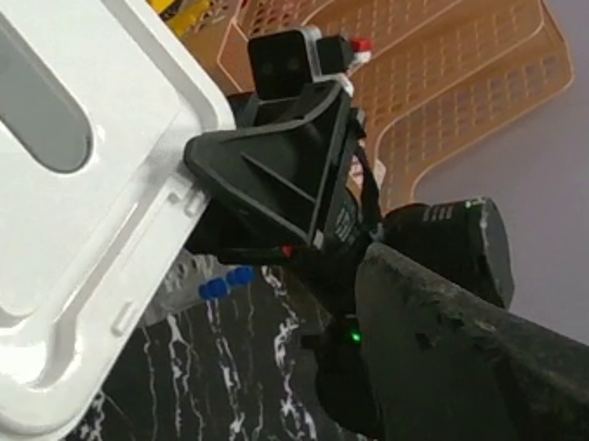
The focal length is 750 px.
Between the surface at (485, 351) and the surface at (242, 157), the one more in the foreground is the surface at (485, 351).
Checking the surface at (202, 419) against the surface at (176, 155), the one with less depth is the surface at (176, 155).
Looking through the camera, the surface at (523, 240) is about 0.899 m away.
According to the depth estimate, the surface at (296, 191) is 0.374 m from the camera.
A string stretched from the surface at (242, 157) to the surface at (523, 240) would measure 0.613 m.
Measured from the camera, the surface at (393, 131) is 0.896 m away.
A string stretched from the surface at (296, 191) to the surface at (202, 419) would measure 0.289 m.
